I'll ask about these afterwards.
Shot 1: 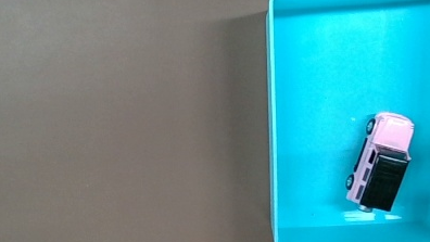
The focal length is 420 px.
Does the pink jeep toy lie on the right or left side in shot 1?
right
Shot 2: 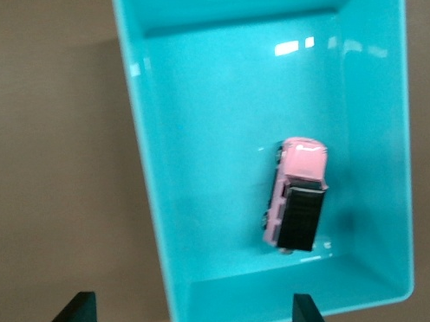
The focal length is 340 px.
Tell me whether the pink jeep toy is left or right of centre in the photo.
right
